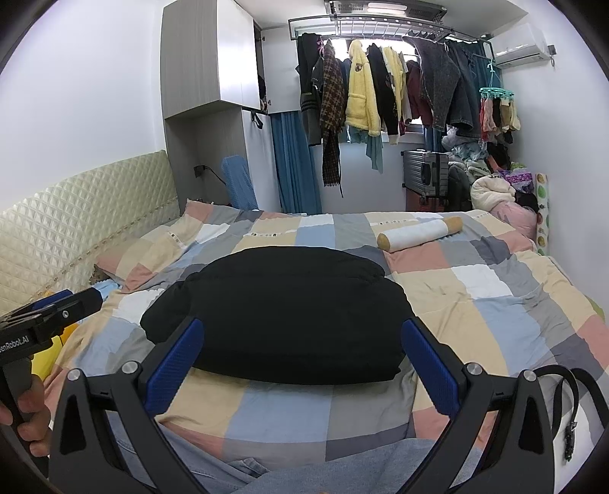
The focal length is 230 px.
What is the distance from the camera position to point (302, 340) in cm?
34.0

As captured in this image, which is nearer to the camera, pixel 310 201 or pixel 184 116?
pixel 184 116

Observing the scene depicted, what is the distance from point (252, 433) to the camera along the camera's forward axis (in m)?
0.288

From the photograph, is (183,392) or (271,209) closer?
(183,392)

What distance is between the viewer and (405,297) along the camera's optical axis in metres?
0.415

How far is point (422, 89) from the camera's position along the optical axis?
131.0 centimetres

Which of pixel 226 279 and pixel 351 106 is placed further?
pixel 351 106

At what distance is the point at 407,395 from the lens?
0.313 m

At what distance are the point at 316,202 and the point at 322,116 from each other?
4.365 ft

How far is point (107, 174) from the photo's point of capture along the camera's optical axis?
0.846m

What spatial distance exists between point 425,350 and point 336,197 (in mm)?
2603

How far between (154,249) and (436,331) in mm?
1046

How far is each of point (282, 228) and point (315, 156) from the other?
5.175 feet

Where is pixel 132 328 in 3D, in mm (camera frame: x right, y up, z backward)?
(-486, -223, -519)

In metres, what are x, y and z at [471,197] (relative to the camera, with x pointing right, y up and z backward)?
(1.473, 0.466, -1.603)

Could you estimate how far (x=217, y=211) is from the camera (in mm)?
1283

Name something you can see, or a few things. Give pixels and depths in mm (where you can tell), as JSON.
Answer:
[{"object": "white bolster roll", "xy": [419, 234], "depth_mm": 776}, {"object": "black belt", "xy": [557, 405]}, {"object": "rack", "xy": [393, 28]}]

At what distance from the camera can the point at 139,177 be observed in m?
1.063
